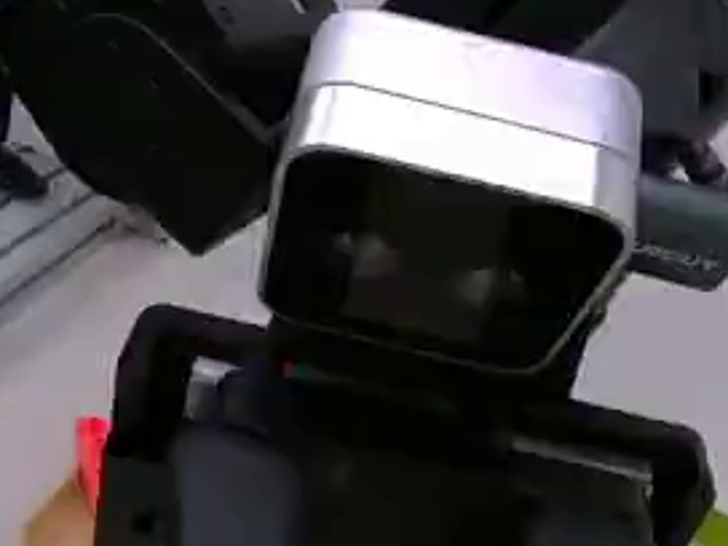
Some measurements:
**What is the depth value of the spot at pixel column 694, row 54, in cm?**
The depth is 14.0 cm.

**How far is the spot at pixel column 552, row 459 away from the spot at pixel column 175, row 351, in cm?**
Roughly 6.6 cm in a straight line.

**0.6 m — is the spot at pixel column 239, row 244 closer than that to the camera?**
no

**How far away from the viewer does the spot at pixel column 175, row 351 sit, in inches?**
About 6.9 in.

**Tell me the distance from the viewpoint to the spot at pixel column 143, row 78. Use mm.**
Estimated at 234 mm.

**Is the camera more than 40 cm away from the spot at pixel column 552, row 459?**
no

